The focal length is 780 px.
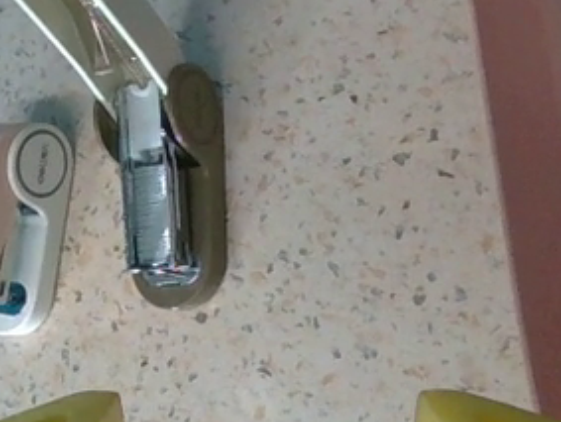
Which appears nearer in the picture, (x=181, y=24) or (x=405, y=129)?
(x=405, y=129)

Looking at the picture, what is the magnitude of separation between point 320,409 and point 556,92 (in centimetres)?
9.5

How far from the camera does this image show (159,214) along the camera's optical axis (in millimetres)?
209

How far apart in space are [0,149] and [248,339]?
0.299 feet

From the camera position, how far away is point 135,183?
0.212 metres

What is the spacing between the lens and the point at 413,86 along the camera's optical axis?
0.196m

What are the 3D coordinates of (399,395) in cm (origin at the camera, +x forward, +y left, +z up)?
(18.9, -2.8, -4.3)

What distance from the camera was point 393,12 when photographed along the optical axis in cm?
20.1

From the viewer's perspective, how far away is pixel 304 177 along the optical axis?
20.8 cm

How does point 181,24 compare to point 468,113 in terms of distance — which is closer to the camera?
point 468,113

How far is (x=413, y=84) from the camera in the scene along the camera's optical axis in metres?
0.196

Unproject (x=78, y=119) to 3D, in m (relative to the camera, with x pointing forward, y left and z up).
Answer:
(0.250, 0.066, 0.030)

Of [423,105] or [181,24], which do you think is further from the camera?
[181,24]

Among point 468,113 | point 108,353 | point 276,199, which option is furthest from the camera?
point 108,353

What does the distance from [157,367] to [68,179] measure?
6.7cm

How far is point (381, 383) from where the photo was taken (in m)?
0.191

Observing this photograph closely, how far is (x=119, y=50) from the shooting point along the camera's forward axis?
203mm

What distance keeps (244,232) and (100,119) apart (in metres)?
0.051

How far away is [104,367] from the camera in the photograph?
232 millimetres

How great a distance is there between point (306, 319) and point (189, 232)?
0.039 meters

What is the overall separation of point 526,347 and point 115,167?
0.480 ft

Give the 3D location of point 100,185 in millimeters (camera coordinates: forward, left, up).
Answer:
(242, 57, 8)

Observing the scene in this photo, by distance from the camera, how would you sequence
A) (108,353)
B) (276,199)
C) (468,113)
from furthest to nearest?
(108,353) → (276,199) → (468,113)
